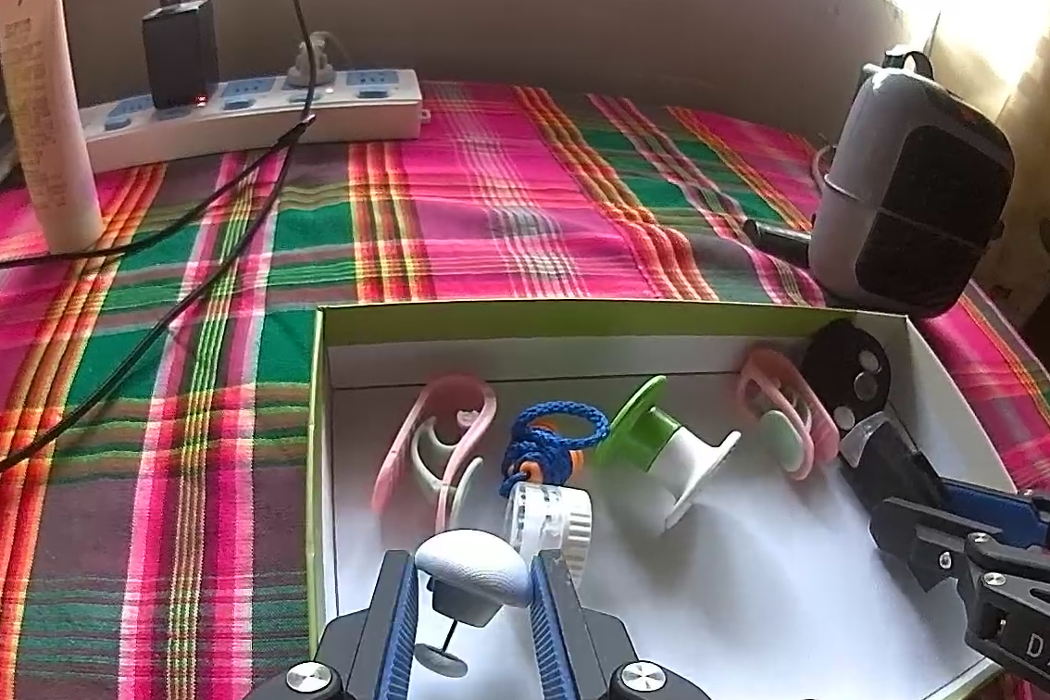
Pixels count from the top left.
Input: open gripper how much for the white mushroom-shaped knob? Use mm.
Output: about 20 millimeters
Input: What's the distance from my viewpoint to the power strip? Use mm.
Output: about 293 millimeters
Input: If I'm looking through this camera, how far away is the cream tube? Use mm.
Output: about 186 millimeters
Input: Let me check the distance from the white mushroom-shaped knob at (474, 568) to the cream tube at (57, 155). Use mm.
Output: about 252 millimeters
